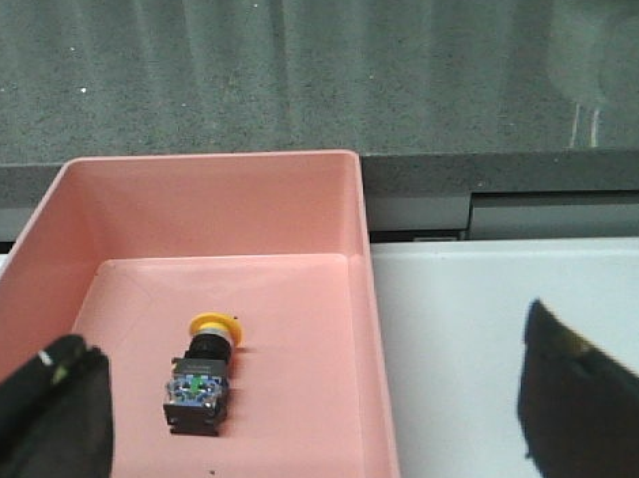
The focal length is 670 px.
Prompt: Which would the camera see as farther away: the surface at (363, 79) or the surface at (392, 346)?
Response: The surface at (363, 79)

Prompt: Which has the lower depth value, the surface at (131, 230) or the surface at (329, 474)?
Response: The surface at (329, 474)

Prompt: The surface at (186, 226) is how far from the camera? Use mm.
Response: 575 mm

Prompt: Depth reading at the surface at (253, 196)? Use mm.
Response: 558 mm

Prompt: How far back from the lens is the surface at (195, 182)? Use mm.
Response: 550 mm

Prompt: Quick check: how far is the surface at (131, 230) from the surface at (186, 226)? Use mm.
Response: 49 mm

